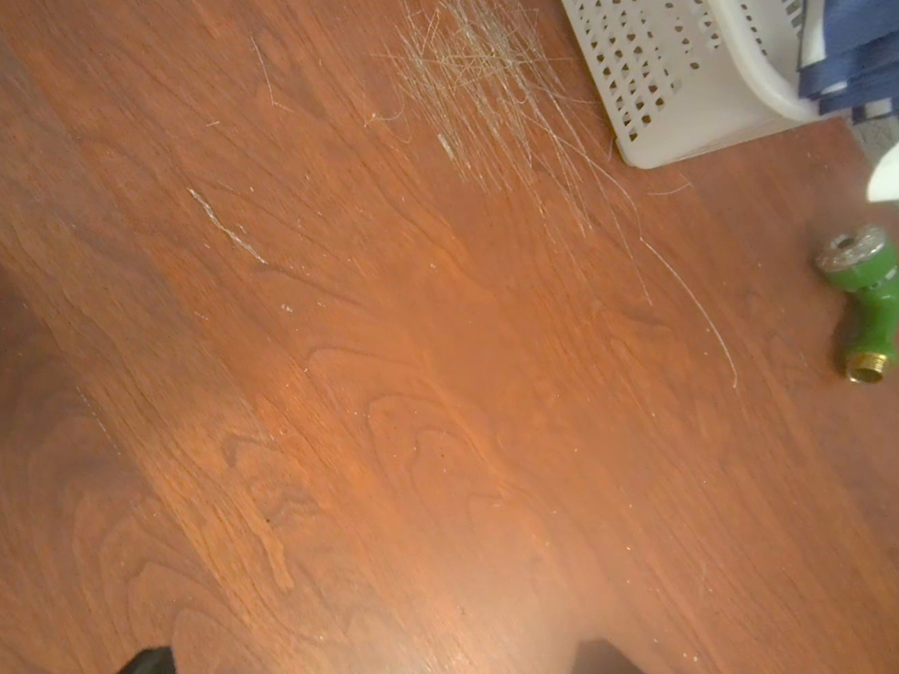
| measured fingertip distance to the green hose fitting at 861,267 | 43.0 cm. |
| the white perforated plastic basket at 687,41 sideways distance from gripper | Right: 17.1 cm. |
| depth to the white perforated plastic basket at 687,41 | 25.7 cm. |
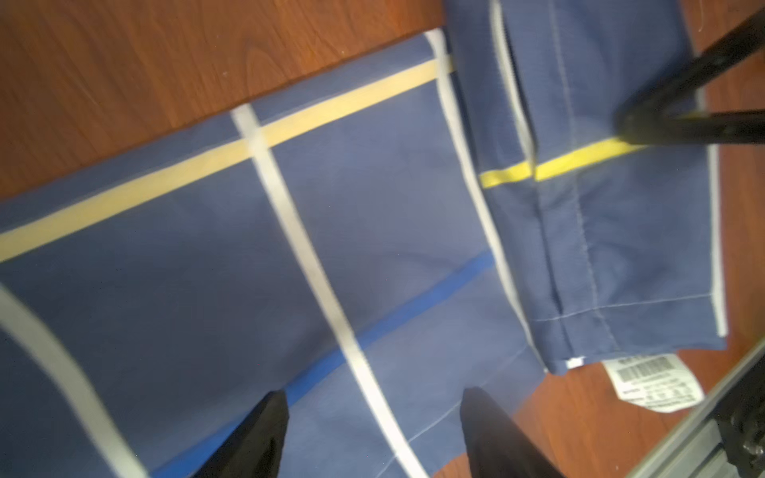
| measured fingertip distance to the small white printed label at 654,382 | 19.1 cm. |
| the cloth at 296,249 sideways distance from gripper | Left: 4.1 cm. |
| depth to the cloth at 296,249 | 13.5 cm. |
